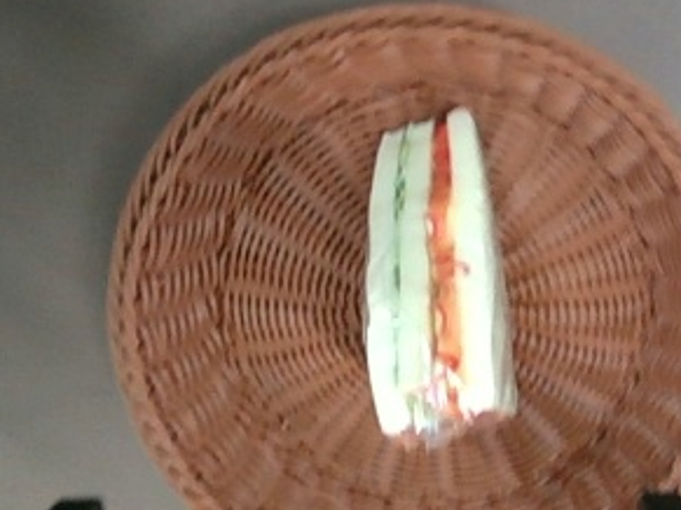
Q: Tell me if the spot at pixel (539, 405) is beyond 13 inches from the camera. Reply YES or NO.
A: YES.
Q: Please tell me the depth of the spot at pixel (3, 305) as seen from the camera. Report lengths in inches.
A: Maybe 20.4 inches.
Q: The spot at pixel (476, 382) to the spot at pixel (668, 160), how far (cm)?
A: Around 13.3 centimeters.
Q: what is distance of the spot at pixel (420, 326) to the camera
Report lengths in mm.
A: Looks like 363 millimeters.
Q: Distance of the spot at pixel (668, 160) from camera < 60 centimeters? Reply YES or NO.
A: YES.
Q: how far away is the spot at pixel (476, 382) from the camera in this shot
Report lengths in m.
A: Somewhere near 0.345 meters.
